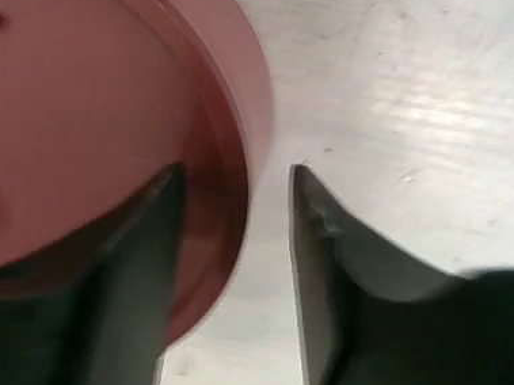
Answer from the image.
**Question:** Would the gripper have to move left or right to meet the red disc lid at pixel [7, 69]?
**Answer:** left

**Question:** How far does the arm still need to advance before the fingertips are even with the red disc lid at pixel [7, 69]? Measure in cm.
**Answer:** 2.3

